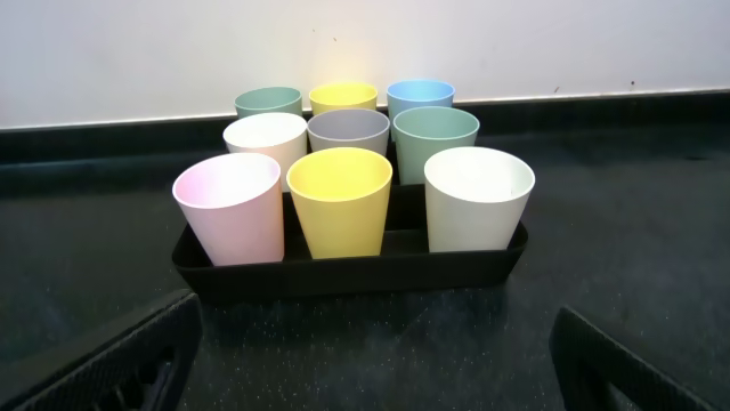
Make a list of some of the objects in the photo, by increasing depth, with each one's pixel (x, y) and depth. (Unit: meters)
- black tray: [405, 262]; 0.267 m
- white cup: [476, 198]; 0.303 m
- pink cup: [232, 203]; 0.308 m
- yellow cup: [340, 195]; 0.310 m
- white cup: [282, 137]; 0.366 m
- gray cup: [367, 129]; 0.372 m
- green cup: [422, 133]; 0.385 m
- blue cup: [407, 94]; 0.430 m
- yellow cup: [335, 96]; 0.442 m
- green cup: [286, 99]; 0.454 m

